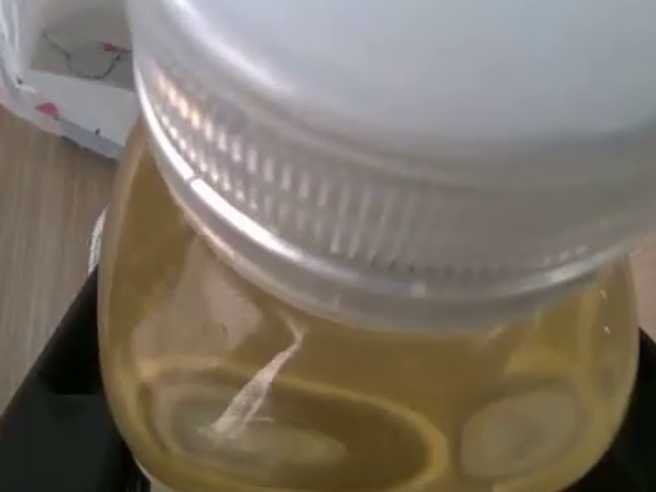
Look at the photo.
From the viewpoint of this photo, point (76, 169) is 37 cm away.
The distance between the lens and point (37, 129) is 37 cm.
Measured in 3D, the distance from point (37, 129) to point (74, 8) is 9 cm.
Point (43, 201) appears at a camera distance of 35 cm.
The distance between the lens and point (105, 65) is 34 cm.
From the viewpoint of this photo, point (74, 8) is 32 cm away.
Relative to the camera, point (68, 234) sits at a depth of 35 cm.
